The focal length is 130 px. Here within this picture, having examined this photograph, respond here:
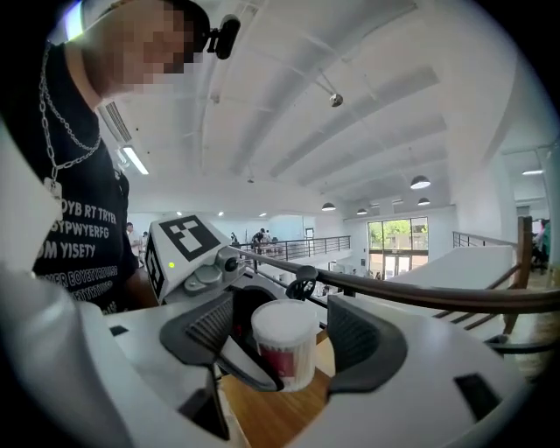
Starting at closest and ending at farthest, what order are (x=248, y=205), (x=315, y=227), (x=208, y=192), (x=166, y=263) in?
(x=166, y=263) < (x=208, y=192) < (x=248, y=205) < (x=315, y=227)

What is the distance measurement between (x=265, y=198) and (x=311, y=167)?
78.42 inches

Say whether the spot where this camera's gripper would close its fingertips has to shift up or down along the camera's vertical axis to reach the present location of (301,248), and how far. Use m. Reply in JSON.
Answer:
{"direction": "down", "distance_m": 0.778}

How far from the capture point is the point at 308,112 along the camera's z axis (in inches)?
83.91

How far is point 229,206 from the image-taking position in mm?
4381

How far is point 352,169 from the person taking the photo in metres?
4.035

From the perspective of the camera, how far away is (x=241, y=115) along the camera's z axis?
2078 mm

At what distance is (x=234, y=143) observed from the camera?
2.866 metres

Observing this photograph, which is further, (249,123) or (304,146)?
(304,146)

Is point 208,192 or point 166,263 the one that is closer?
point 166,263

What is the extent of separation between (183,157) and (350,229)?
7.202 meters

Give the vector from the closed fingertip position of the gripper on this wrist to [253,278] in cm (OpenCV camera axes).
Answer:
(-2.9, 1.6, 6.9)

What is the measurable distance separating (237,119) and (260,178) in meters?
2.623

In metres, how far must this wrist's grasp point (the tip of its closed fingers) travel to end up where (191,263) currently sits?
0.081

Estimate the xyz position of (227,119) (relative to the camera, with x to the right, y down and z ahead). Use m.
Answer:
(-1.016, -2.156, 2.076)

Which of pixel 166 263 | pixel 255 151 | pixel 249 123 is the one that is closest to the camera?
pixel 166 263

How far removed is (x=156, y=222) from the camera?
0.360 ft

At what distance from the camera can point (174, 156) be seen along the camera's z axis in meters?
2.687

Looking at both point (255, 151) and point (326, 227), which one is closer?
point (255, 151)

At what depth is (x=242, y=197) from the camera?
4543mm

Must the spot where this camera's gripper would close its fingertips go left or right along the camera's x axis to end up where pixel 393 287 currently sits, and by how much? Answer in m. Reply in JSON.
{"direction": "right", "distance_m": 0.490}

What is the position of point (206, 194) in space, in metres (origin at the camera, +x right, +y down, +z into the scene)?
(-2.413, -1.138, 4.014)

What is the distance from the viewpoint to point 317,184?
515.7cm

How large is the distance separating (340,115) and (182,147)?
3.688m

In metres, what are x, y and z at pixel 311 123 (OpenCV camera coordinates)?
(0.721, -2.350, 2.466)

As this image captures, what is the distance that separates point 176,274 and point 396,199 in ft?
21.679

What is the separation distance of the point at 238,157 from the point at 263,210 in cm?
202.8
